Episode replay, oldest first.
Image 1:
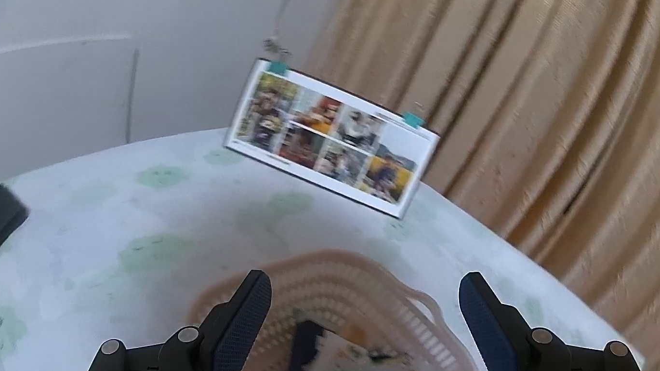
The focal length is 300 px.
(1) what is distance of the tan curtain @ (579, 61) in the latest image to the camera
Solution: 672 millimetres
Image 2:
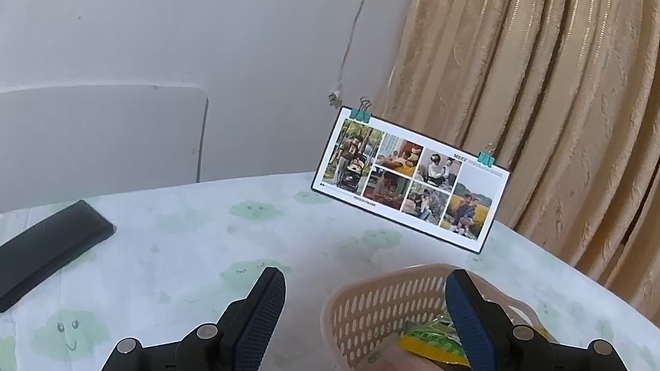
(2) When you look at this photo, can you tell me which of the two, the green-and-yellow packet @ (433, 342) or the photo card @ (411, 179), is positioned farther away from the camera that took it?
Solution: the photo card
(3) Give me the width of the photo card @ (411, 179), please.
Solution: 140 millimetres
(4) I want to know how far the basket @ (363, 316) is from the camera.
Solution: 192 millimetres
